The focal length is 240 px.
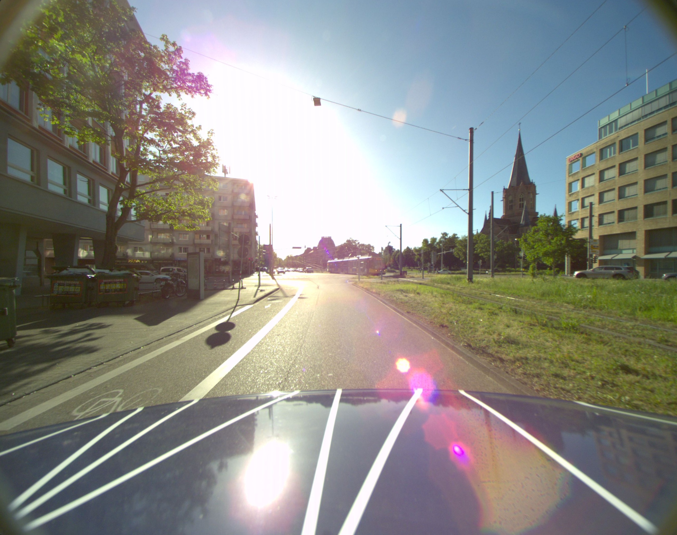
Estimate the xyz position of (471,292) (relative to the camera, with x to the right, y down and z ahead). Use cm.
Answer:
(772, 134, 1399)

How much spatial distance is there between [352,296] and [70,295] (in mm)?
11935

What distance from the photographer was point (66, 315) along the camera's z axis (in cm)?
862

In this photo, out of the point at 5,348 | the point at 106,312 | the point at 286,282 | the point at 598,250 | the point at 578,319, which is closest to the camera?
the point at 5,348

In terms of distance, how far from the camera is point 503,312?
24.0 feet

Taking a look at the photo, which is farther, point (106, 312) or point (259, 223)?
point (259, 223)

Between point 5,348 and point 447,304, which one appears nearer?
point 5,348

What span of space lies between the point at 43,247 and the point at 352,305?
26962mm

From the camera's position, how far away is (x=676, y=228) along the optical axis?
1206 inches

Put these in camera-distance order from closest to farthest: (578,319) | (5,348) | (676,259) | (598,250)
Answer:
(5,348)
(578,319)
(676,259)
(598,250)

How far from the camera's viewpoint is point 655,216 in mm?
32250

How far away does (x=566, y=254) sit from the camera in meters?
14.2

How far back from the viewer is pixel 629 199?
114 feet

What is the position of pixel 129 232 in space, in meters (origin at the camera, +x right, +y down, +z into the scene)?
(-17.50, -3.10, 19.81)

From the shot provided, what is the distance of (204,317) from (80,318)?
404 cm

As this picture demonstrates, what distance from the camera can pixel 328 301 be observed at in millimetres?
11489

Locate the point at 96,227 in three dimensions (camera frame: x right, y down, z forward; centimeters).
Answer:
(-1618, -282, 1581)

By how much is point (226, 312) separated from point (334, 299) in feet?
16.8

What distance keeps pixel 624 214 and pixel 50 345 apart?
2298 inches

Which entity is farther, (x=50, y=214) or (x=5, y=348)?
(x=50, y=214)

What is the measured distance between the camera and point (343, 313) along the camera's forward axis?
340 inches

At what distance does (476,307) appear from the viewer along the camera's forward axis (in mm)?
8993

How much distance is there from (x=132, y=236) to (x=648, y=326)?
97.0ft
